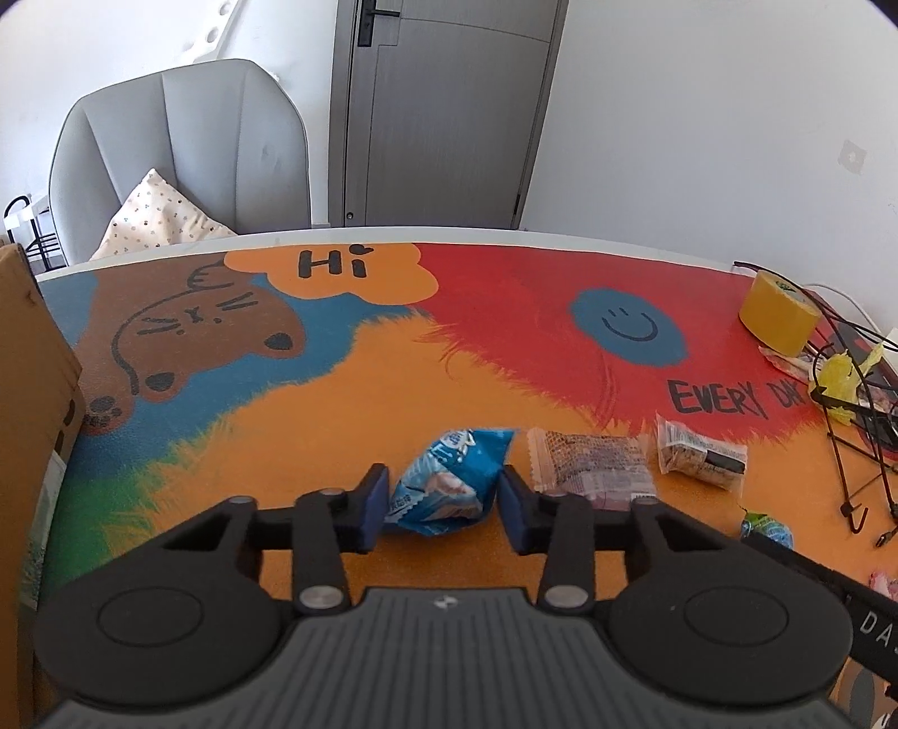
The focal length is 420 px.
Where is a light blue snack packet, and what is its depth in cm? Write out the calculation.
Location: (447, 489)
Endpoints: (431, 535), (463, 430)
Apparent size = √((463 - 431)² + (535 - 430)²) = 110 px
True size ≈ 3.8 cm
Distance from the camera = focal length · true size / apparent size = 420 · 3.8 / 110 = 14.5 cm
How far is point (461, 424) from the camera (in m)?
0.19
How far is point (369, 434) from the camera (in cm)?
18.2
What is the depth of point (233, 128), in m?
0.56
